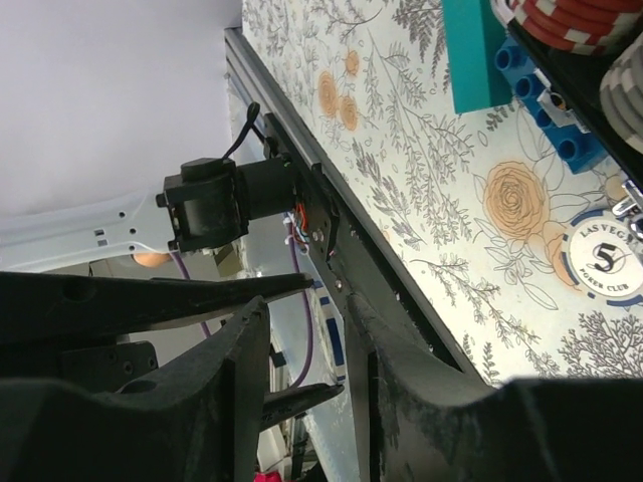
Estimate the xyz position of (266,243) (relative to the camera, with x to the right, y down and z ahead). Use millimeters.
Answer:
(-95, 5, 753)

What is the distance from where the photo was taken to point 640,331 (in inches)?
6.80

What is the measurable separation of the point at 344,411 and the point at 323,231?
26.3cm

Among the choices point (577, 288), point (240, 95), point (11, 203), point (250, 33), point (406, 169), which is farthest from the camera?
point (11, 203)

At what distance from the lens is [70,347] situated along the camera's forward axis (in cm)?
14.7

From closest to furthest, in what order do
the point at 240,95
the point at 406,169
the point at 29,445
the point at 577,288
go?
the point at 29,445 → the point at 577,288 → the point at 406,169 → the point at 240,95

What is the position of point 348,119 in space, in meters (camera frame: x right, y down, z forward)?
(0.022, -0.099, 0.358)

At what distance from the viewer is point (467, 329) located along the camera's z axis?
277 mm

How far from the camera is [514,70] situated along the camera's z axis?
0.184m

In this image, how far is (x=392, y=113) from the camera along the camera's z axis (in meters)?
0.295

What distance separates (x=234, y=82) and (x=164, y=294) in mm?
594

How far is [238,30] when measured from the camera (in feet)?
2.078

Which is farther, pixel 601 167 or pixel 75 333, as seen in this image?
pixel 601 167

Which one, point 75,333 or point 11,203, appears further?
point 11,203

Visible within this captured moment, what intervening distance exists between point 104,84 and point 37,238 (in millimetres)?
334

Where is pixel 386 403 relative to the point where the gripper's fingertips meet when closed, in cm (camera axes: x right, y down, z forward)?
(1.5, 0.6, -8.0)

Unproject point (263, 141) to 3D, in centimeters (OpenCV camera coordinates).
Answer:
(-7.1, -12.2, 53.3)

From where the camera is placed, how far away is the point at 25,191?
27.17 inches

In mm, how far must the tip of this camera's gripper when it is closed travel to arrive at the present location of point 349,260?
273

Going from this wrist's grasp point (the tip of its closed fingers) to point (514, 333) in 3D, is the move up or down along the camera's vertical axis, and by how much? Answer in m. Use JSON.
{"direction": "down", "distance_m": 0.031}

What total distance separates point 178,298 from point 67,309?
0.033m

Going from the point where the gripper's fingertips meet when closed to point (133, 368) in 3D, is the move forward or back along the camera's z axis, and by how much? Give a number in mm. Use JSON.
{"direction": "forward", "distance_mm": 25}

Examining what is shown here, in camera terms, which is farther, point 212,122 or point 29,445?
point 212,122

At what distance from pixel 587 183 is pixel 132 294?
0.584 feet

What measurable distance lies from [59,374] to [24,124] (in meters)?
0.626

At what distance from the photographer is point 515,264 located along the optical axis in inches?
8.87

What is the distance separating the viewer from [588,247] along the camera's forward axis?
18.1 cm
